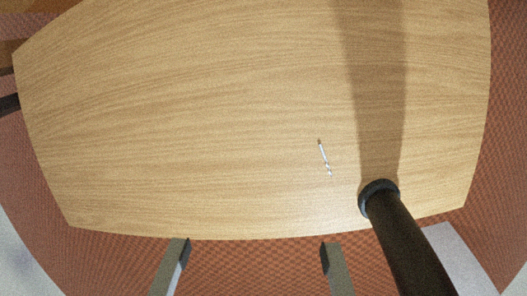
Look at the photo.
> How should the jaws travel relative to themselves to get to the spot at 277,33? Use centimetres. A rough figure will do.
right by 2, up by 14 and forward by 26
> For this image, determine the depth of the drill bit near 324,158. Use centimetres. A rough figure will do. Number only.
38
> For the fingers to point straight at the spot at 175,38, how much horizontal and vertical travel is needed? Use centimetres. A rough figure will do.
left by 14 and up by 14
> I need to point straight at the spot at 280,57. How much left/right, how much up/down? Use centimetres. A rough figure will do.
right by 3 and up by 11
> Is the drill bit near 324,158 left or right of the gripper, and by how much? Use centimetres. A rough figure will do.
right by 10
